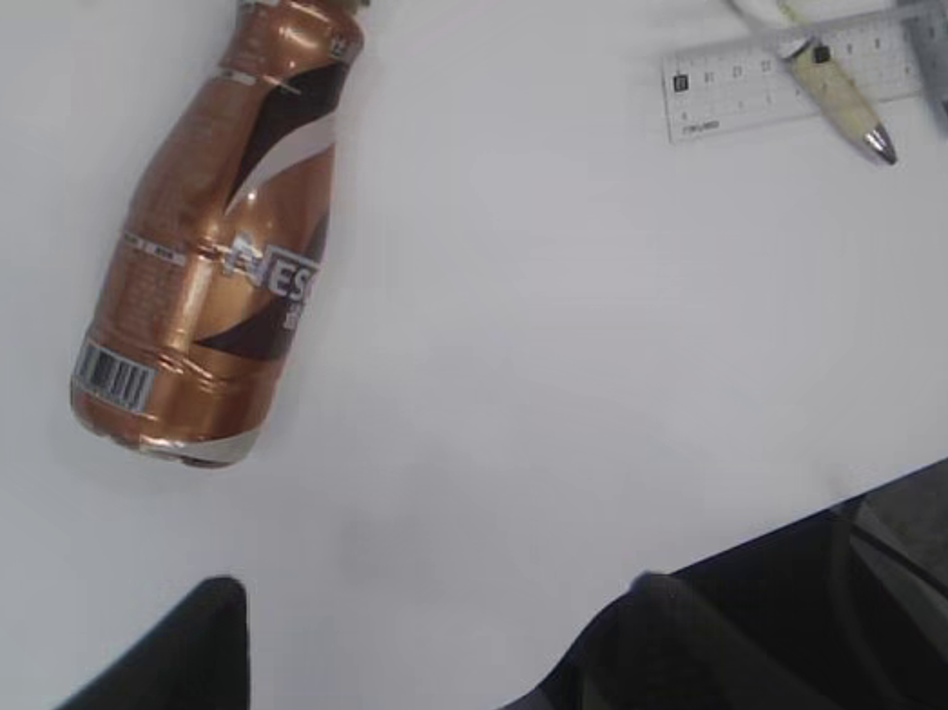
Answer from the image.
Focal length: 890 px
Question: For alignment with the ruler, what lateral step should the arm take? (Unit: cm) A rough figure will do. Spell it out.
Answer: Ten centimetres right.

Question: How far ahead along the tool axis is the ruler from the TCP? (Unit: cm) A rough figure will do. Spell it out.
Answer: Twenty-two centimetres.

